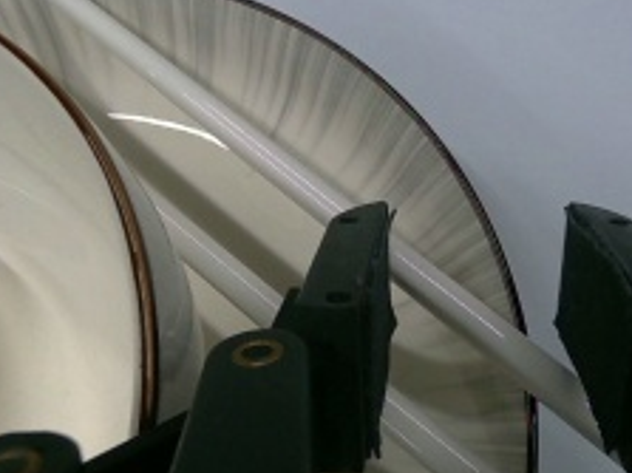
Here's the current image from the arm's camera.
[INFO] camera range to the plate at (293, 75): 14 cm
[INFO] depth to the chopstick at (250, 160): 15 cm
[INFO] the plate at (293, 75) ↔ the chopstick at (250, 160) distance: 2 cm
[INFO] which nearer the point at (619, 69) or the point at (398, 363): the point at (398, 363)
